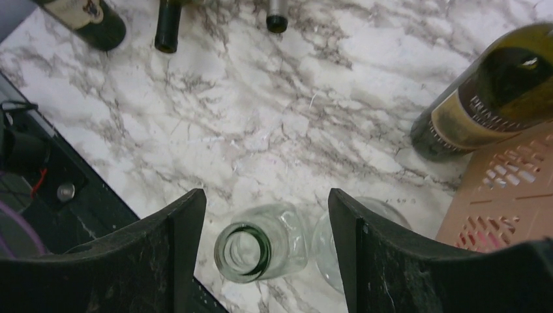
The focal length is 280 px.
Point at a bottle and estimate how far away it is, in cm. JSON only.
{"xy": [496, 101], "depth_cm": 21.6}
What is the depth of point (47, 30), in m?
0.519
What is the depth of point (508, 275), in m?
0.038
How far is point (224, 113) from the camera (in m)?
0.438
